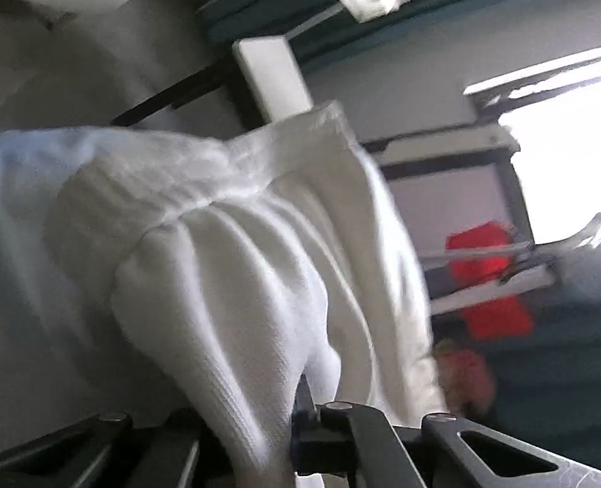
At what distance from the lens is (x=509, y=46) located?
163.1cm

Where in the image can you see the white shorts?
[247, 310]

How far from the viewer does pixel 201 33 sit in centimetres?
178.8

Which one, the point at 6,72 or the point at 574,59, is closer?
the point at 6,72

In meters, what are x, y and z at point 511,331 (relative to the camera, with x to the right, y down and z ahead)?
(0.650, 0.260, 1.338)

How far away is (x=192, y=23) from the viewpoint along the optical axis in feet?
5.744

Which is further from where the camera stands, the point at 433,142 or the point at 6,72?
the point at 433,142

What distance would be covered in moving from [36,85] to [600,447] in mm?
2286

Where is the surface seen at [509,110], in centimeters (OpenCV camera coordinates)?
(84.5, -54.6, 173.4)

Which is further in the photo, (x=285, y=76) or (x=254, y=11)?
(x=254, y=11)

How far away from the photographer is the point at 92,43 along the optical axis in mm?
1173

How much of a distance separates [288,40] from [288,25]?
8.7cm

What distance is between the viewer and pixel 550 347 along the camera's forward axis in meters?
1.600

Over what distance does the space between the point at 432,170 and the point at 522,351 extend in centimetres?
97.0

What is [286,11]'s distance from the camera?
5.618 feet

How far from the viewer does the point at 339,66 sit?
1853 mm

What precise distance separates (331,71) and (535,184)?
3.115ft

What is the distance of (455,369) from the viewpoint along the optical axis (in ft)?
5.003
